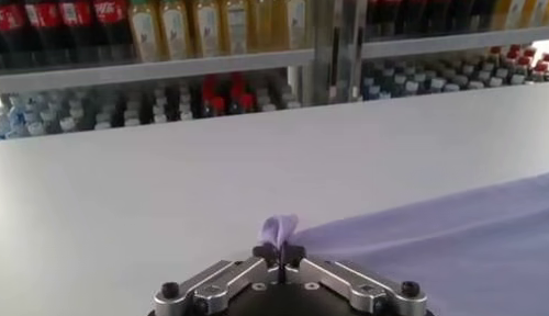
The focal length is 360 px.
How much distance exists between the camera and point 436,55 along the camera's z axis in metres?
1.293

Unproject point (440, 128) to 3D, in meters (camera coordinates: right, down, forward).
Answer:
(0.165, -0.029, 0.369)

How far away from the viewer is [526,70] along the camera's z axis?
3.827 ft

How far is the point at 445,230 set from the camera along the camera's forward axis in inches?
10.22

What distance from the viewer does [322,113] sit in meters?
0.400

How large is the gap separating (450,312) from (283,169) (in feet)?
0.508

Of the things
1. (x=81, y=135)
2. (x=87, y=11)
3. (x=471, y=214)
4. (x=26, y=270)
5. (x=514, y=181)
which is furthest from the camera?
(x=87, y=11)

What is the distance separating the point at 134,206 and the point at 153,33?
0.675 m

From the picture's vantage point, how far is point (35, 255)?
222 mm

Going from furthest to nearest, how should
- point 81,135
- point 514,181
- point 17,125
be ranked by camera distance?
point 17,125, point 81,135, point 514,181

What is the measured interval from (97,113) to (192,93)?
10.84 inches

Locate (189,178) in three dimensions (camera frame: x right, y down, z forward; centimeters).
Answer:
(-7.0, 1.7, 29.5)

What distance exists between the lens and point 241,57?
88.3cm

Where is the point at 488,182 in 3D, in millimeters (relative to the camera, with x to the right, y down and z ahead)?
(167, 19, 290)

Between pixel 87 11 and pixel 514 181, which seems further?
pixel 87 11

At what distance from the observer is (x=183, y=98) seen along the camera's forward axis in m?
1.039

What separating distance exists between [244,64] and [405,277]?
2.437ft

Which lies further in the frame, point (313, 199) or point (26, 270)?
point (313, 199)

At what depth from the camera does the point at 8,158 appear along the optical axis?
0.322m

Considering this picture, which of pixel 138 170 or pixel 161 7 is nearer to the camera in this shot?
pixel 138 170

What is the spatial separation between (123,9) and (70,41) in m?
0.143

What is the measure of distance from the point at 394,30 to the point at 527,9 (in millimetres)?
388

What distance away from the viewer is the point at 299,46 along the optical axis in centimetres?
91.9
